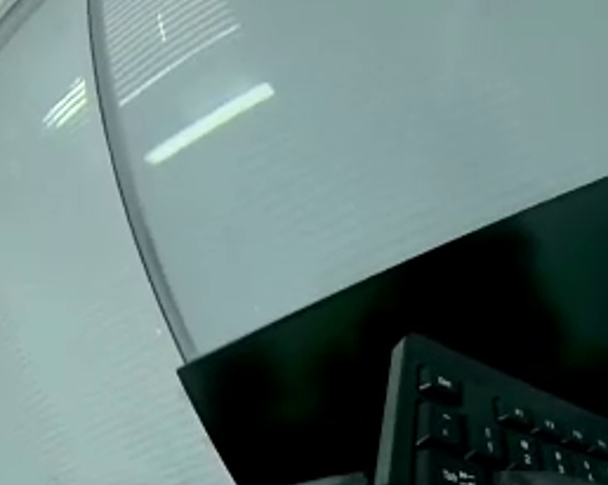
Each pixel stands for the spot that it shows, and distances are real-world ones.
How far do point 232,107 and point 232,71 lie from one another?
0.068 meters

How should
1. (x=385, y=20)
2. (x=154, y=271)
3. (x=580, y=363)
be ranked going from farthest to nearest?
(x=154, y=271) → (x=385, y=20) → (x=580, y=363)

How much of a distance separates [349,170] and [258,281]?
228mm

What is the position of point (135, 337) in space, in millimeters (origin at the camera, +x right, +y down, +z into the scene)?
(-329, 170, 689)

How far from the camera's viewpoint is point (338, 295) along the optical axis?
1.253 feet

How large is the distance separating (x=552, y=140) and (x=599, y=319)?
29.0 centimetres

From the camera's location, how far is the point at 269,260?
1.948ft

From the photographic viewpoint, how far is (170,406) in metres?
0.655

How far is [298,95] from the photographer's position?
594 millimetres

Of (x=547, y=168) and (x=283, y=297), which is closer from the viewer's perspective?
(x=547, y=168)

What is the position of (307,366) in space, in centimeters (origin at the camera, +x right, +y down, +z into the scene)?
(-0.1, 13.1, 37.6)

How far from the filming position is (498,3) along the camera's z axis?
19.17 inches

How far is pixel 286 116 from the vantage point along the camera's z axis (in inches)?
23.55

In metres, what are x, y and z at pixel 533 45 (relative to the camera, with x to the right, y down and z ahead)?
(0.336, -0.337, 0.463)

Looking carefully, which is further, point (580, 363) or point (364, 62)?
point (364, 62)

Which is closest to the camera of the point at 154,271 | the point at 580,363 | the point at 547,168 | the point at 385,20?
the point at 580,363

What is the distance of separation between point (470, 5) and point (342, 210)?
15.89 inches

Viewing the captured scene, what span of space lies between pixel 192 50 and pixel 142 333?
1.722 feet

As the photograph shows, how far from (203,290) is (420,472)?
589mm

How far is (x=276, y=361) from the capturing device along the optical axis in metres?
0.384

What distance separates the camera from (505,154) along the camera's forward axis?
18.56 inches

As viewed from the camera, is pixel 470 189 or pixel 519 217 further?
pixel 470 189

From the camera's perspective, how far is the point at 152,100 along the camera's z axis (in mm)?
702
